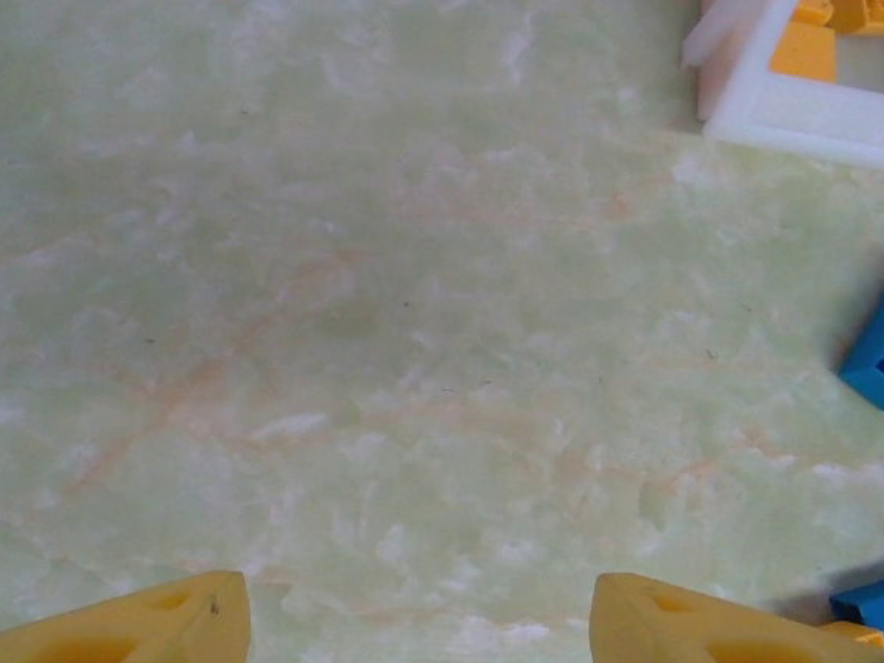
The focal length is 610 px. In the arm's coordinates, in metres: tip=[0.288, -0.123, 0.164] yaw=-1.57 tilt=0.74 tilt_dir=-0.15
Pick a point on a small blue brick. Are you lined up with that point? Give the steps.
Small blue brick: at (876, 366)
Going straight down, the gripper lands at: (369, 530)
Gap right in the image: about 0.218 m
Gap up in the image: about 0.070 m
Image right, in the arm's axes = (cos(yaw), sin(yaw)) = (cos(-1.57), sin(-1.57)) = (0.001, -1.000)
Image up, in the arm's axes = (-sin(yaw), cos(yaw)) = (1.000, 0.001)
Move = gap right * image right + gap up * image up = 0.218 * (0.001, -1.000) + 0.070 * (1.000, 0.001) = (0.070, -0.218) m
New position = tip + move = (0.288, -0.123) + (0.070, -0.218) = (0.358, -0.341) m
Length of the move = sqrt(0.070^2 + (-0.218)^2) = 0.229 m
Lined up (within 0.02 m)? 0.229 >= 0.02, so no
